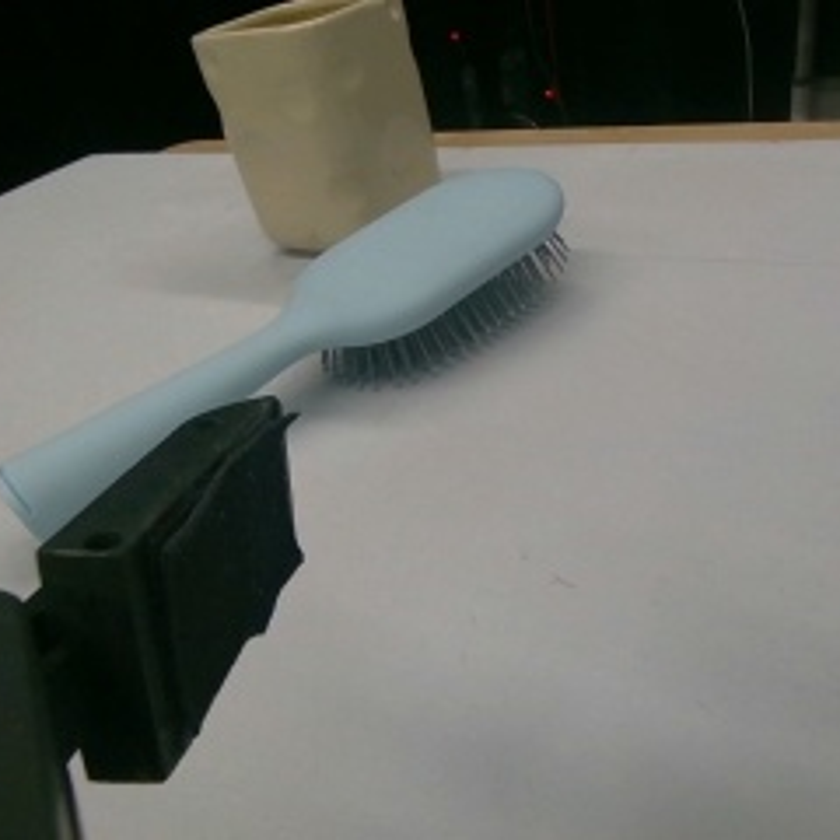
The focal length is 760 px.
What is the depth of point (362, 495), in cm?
22.9
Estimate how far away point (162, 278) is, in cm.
40.5
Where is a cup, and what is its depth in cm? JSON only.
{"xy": [309, 71], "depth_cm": 32.0}
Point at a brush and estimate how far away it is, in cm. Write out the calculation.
Location: (428, 281)
Endpoints: (26, 523), (563, 201)
Size in pixels = √((563 − 26)² + (523 − 201)²) = 626 px
Physical size ≈ 20.4 cm
Distance = focal length × physical size / size in pixels = 760 × 20.4 / 626 = 24.8 cm
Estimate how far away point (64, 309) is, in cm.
39.1
